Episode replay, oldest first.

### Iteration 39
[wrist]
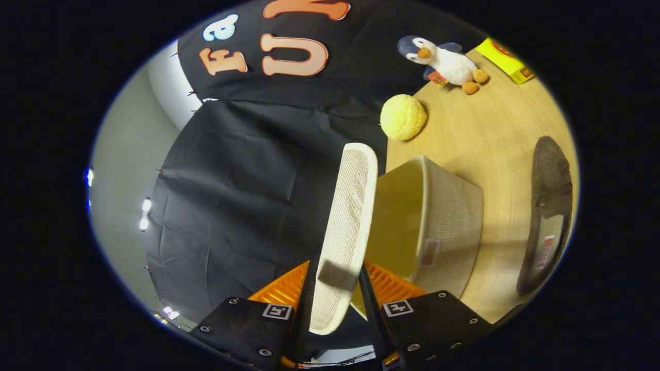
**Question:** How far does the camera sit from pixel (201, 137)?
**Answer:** 32.1 inches

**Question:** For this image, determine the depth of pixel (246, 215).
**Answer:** 30.9 inches


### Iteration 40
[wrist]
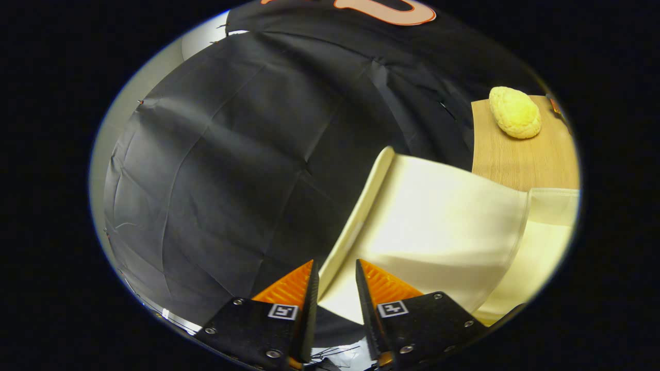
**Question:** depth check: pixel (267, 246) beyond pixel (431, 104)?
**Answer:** no

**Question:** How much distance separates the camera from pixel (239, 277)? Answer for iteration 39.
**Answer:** 27.6 inches


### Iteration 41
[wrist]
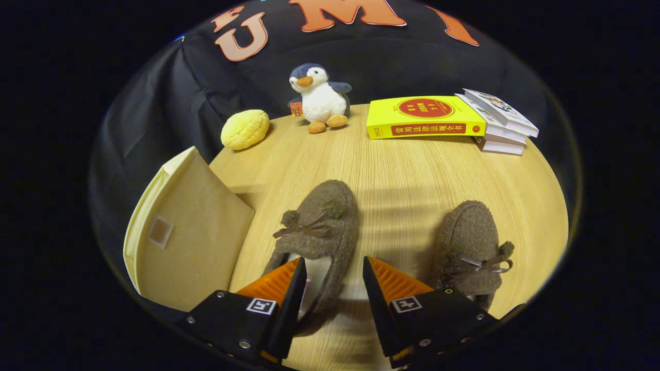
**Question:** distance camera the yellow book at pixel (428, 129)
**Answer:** 11.4 inches

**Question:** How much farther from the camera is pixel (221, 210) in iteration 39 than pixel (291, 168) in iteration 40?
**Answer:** 8.5 inches

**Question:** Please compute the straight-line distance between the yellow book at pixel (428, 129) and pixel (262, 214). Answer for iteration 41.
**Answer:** 15.2 inches

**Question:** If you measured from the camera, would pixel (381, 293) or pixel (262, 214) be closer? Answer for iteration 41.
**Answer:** pixel (381, 293)

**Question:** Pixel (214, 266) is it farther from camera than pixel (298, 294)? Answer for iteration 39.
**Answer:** yes

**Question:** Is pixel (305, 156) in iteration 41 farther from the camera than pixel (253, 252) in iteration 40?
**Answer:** no

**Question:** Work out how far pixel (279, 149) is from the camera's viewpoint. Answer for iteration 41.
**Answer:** 16.6 inches

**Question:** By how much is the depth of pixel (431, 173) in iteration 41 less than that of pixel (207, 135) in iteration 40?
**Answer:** 7.4 inches

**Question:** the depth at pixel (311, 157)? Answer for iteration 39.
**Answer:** 36.2 inches

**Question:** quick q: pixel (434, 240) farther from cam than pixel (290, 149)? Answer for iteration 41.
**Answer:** no

